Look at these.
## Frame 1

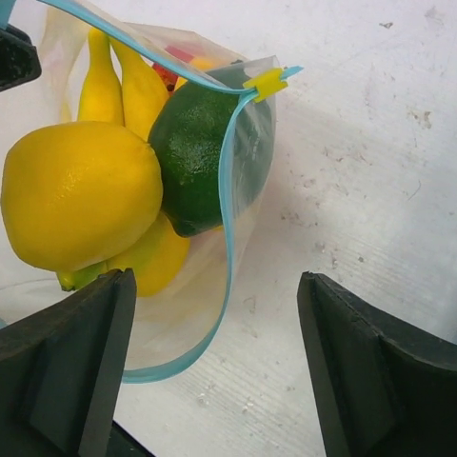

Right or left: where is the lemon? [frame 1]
left
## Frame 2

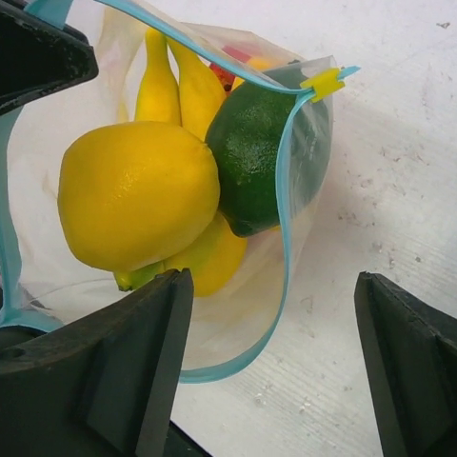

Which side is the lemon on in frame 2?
left
